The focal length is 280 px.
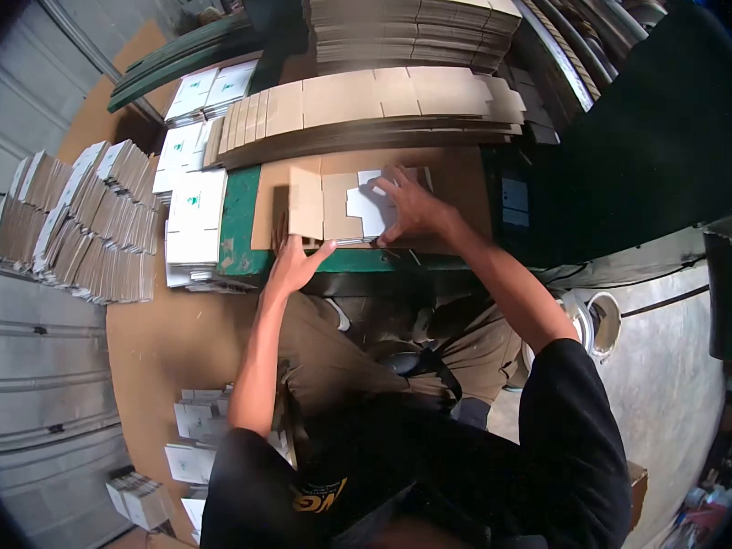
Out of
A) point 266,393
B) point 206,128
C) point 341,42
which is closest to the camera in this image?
point 266,393

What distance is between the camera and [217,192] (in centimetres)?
55.9

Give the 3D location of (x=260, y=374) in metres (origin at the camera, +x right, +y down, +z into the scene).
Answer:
(-0.166, 0.158, 0.402)

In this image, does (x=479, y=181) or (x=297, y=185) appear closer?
(x=297, y=185)

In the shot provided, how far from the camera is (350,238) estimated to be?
0.518 m

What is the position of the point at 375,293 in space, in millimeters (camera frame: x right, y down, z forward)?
(38, 76, 1142)

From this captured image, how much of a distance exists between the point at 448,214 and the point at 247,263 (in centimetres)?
40.7

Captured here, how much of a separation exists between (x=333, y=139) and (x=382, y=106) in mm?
121

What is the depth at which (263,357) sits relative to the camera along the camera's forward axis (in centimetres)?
41.4

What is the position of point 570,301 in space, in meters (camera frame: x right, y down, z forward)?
(0.773, 0.103, 0.850)

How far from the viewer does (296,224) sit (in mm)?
476

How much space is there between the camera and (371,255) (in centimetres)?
55.0

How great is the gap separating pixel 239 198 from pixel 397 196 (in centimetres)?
36.4

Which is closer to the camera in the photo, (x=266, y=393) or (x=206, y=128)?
(x=266, y=393)

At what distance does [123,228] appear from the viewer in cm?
95.9

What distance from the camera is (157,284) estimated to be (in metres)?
1.140

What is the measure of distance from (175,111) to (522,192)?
1.034 m

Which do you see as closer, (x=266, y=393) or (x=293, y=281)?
(x=266, y=393)

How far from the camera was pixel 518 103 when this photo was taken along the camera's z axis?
48.4 centimetres

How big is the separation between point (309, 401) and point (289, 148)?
1.806ft

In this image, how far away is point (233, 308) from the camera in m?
1.140

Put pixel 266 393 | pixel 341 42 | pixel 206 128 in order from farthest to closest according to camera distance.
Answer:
pixel 206 128, pixel 341 42, pixel 266 393

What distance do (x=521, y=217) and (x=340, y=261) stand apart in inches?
15.86
